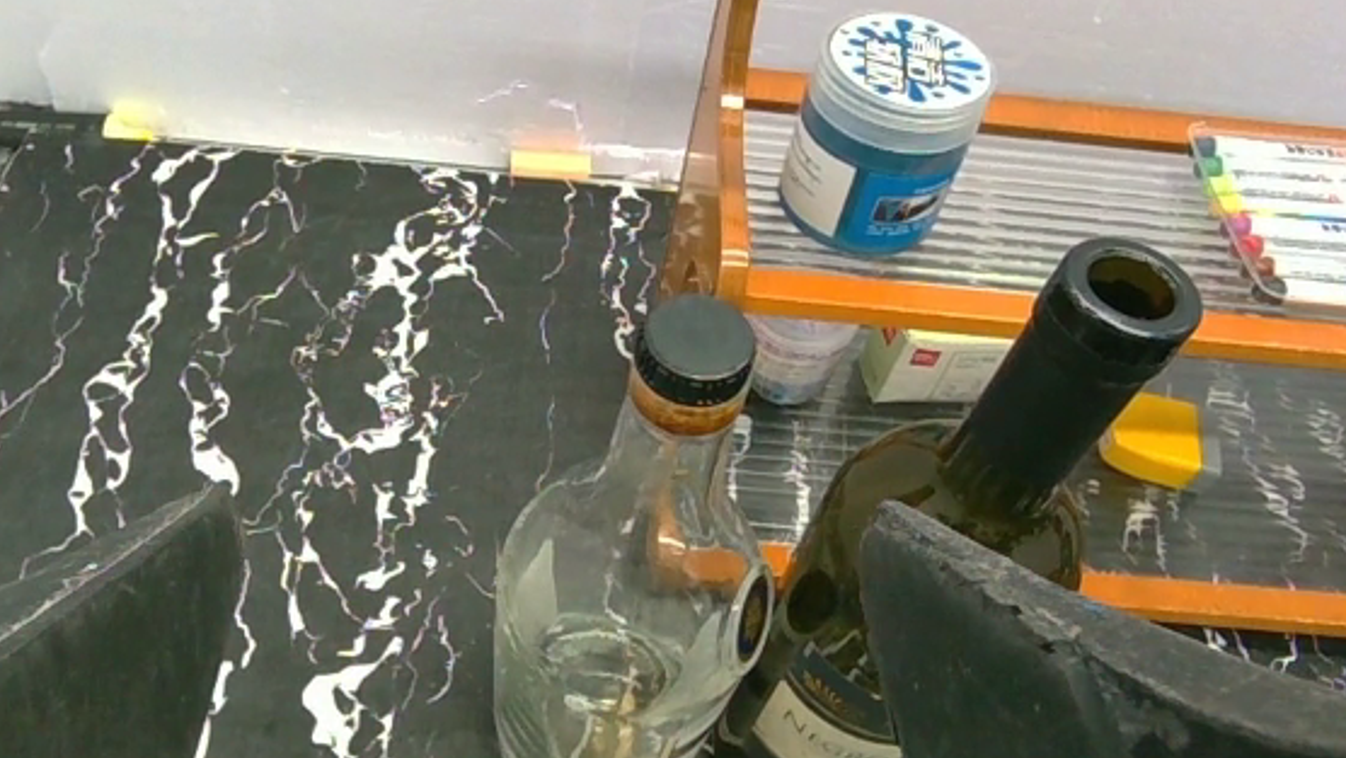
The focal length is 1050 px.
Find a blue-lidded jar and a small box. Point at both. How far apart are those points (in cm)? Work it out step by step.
Blue-lidded jar: at (901, 78), depth ≈ 37.0 cm
Small box: at (923, 364), depth ≈ 51.2 cm
Difference across the image ≈ 11.2 cm
Depth difference = 51.2 − 37.0 = 14.2 cm
Total distance = √(difference across the image² + depth difference²) = √(11.2² + 14.2²) = 18.1 cm
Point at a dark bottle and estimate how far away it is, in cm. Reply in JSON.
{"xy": [802, 739], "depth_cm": 35.3}
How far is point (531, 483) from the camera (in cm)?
51.9
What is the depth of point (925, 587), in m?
0.123
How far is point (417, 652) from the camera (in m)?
0.461
